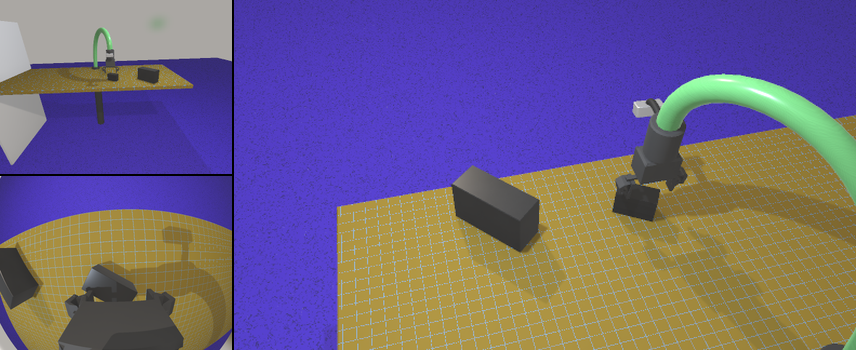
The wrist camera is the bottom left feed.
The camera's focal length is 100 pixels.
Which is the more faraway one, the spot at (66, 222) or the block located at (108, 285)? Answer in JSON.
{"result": "spot at (66, 222)"}

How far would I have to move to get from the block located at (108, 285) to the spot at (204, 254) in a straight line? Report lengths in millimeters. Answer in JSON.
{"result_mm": 269}

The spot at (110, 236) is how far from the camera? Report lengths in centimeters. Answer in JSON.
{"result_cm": 20.1}

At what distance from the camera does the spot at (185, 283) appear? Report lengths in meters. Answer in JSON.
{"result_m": 0.208}

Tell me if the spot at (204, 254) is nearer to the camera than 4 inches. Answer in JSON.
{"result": false}

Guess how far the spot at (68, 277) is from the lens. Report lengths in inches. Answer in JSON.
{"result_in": 8.3}

